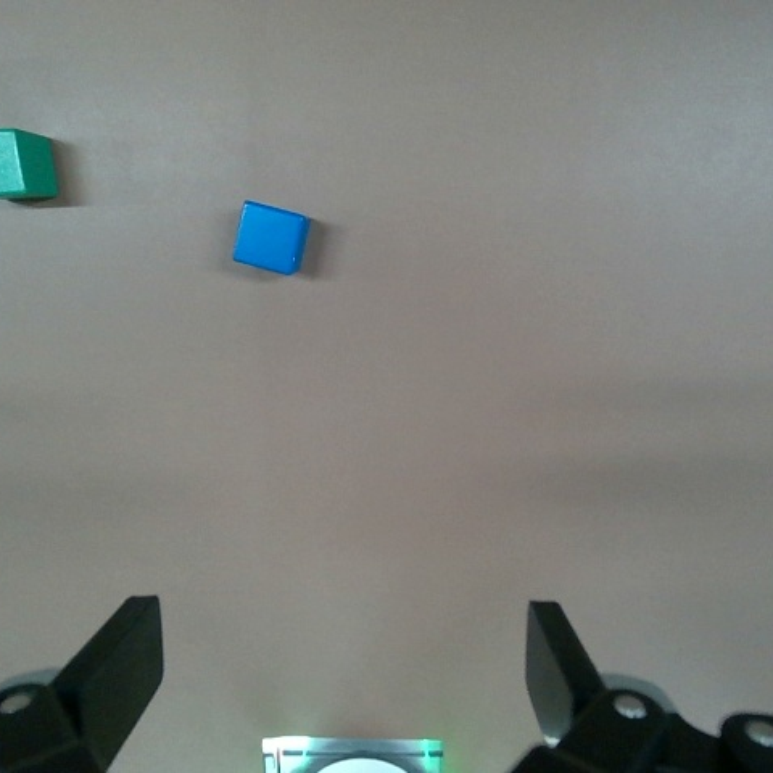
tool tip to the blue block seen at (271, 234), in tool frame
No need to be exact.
It's 8 cm left, 14 cm up and 36 cm forward.
